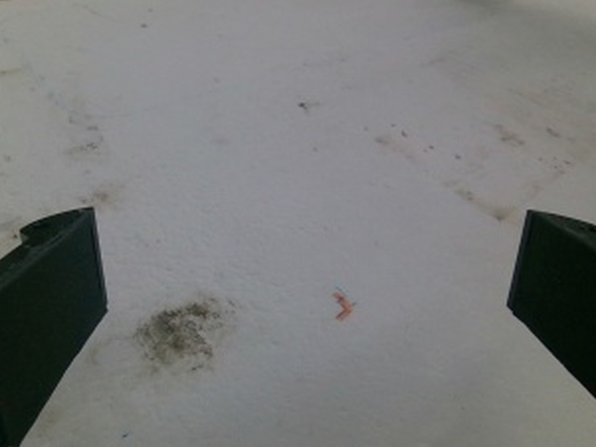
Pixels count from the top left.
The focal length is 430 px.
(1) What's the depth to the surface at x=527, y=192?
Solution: 21.2 cm
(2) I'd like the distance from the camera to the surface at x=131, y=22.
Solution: 31.4 cm
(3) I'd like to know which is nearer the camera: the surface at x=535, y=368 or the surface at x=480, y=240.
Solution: the surface at x=535, y=368
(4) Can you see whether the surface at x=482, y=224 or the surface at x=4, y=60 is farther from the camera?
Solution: the surface at x=4, y=60
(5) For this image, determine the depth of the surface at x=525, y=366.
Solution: 14.2 cm
